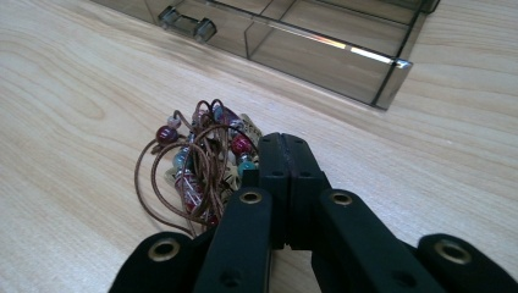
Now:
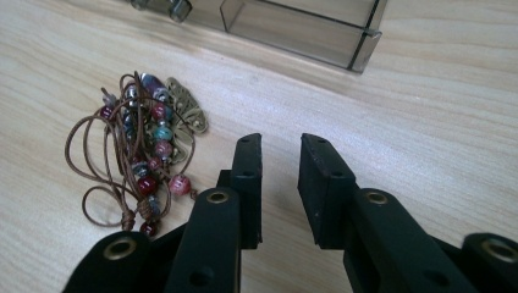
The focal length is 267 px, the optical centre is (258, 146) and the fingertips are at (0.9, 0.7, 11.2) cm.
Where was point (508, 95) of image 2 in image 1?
out of view
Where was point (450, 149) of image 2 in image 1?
[488, 201]
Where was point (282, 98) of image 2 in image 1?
[299, 127]
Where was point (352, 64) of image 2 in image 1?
[376, 100]
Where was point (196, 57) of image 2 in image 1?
[213, 79]
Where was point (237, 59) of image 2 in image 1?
[255, 84]
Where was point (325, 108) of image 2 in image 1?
[345, 141]
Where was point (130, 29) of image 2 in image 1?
[152, 48]
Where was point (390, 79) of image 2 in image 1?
[417, 120]
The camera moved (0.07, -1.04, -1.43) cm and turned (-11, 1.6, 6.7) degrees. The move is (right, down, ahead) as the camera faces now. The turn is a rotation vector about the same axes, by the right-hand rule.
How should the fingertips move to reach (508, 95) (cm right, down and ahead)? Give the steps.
In image 1: out of view, so can't triangulate
Depth by eye ~ 12.9 cm
Right of the camera = (x - centre x) * depth / focal length = (508 - 258) * 12.9 / 267 = 12.1 cm
Down from the camera = (y - centre y) * depth / focal length = (95 - 146) * 12.9 / 267 = -2.5 cm
From the fingertips = (right, down, depth) - fingertips = (12.1, -2.5, 12.9) - (0.9, 0.7, 11.2) = (11.2, -3.2, 1.7) cm
Is that point where the fingertips would close? no
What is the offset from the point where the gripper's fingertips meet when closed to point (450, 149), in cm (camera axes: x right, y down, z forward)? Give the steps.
In image 1: (488, 201)
Lens distortion: small
Corrected for the turn = (488, 201) rotated by (11, -1.6, -6.7) degrees = (475, 123)
Shift in y = 123 - 149 = -26 px
Pixels from centre = 123 - 146 = -23 px
Depth = (focal length * move down - pixels from centre * move ahead) / shift = (267 * (-1.04) - (-23) * (-1.43)) / (-26) = (-277.68 - 32.89) / (-26) = -310.57 / (-26) = 11.9 cm
Right of the camera = (x - centre x) * depth / focal length = (450 - 258) * 11.9 / 267 = 8.6 cm
Down from the camera = (y - centre y) * depth / focal length = (149 - 146) * 11.9 / 267 = 0.1 cm
From the fingertips = (right, down, depth) - fingertips = (8.6, 0.1, 11.9) - (0.9, 0.7, 11.2) = (7.7, -0.6, 0.7) cm
Is that point where the fingertips would close? no
